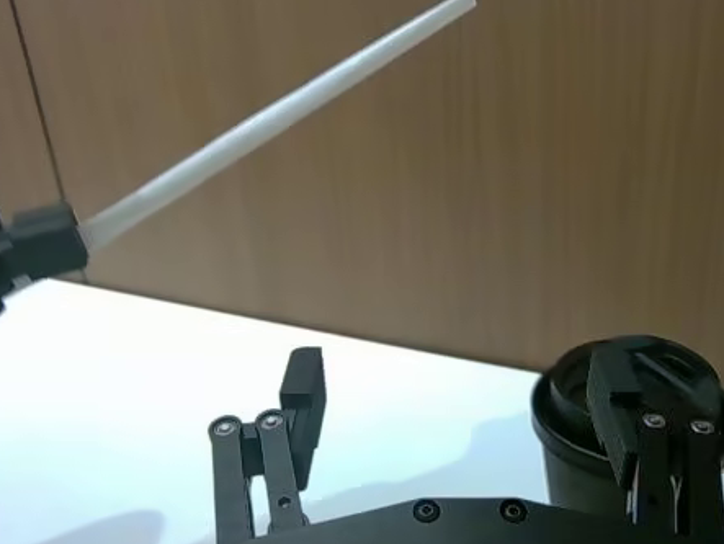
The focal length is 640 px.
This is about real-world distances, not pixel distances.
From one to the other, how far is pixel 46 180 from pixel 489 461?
0.525m

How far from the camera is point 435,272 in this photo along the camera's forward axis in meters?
0.492

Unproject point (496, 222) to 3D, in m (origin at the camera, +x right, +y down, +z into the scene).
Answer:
(0.096, -0.035, 0.450)

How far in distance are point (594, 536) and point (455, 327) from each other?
0.391 metres

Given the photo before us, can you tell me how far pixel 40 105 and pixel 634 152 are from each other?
21.51 inches

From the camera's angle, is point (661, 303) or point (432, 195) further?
point (432, 195)

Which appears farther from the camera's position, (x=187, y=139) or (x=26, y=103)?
(x=26, y=103)

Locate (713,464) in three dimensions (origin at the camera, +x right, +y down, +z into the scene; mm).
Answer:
(75, 41, 133)

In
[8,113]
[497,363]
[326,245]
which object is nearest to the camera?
[497,363]

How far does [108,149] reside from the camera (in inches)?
24.01

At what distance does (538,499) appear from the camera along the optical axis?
0.368 meters

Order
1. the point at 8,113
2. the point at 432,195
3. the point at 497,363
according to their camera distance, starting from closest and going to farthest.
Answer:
the point at 432,195 < the point at 497,363 < the point at 8,113

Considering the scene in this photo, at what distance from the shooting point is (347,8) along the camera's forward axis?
1.430ft

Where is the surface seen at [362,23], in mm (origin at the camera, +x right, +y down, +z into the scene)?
(0, -172, 435)

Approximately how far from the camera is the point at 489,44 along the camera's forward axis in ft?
1.308

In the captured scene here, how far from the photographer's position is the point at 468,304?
1.608ft

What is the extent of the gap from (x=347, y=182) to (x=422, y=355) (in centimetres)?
15.1

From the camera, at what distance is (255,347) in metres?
0.559

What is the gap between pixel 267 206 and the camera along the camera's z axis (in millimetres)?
546

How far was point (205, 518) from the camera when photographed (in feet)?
1.277

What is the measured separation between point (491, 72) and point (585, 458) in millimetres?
255

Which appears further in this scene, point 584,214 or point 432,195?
point 432,195

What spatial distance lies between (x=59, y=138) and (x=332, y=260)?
311mm
